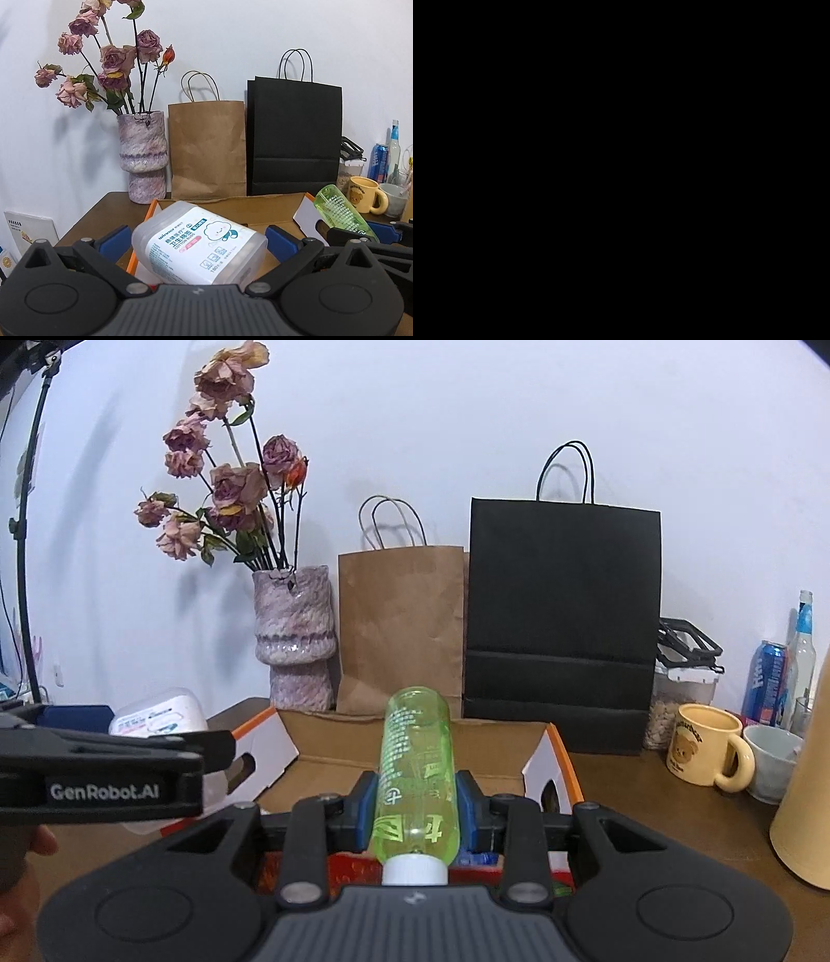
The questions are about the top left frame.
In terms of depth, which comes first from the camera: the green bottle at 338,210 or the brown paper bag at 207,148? the green bottle
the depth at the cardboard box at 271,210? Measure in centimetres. 43.7 centimetres
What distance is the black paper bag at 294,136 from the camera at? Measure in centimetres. 49.5 centimetres
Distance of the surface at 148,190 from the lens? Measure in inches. 21.4 inches
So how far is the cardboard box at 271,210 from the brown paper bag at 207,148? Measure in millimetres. 232 millimetres
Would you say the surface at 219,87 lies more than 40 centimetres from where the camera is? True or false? true
